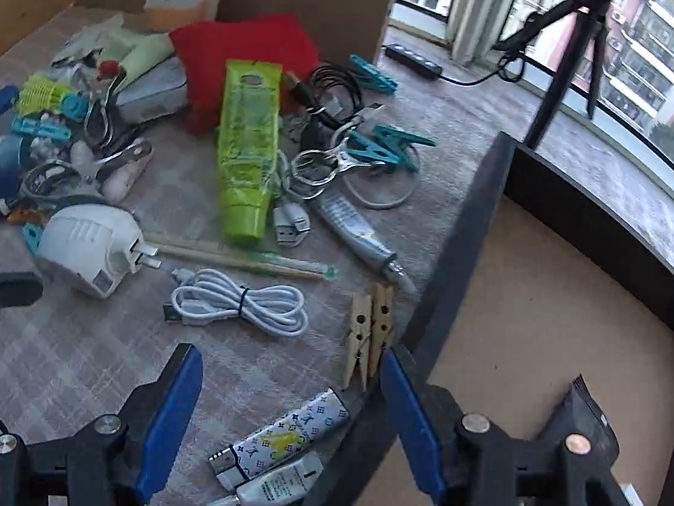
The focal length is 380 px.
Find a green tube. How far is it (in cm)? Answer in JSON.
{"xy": [250, 146], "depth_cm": 25.5}
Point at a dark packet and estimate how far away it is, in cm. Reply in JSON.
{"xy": [588, 420], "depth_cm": 17.8}
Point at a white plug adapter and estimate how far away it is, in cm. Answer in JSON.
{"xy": [89, 250], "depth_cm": 19.5}
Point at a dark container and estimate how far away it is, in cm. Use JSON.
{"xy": [466, 238], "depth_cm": 19.1}
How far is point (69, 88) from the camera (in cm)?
30.3
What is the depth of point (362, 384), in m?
0.201
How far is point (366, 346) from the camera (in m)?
0.210
